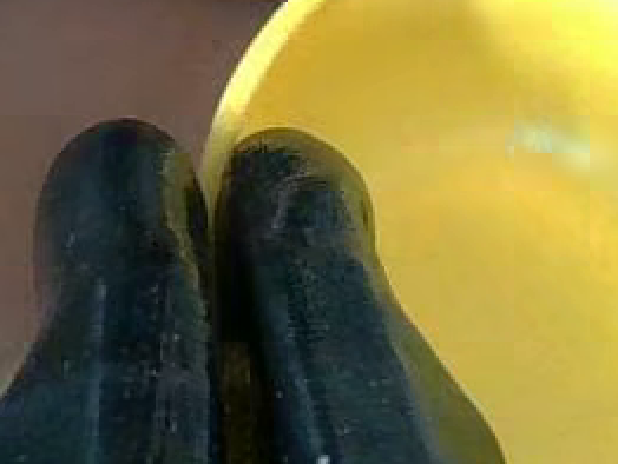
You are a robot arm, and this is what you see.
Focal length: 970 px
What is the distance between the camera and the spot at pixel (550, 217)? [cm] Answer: 17.1
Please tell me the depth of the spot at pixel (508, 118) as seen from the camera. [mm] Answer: 172
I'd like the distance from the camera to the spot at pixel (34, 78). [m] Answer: 0.264
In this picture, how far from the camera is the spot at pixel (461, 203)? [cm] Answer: 16.7
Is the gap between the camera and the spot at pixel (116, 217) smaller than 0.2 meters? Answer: yes
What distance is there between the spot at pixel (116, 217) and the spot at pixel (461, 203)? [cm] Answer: 10.0
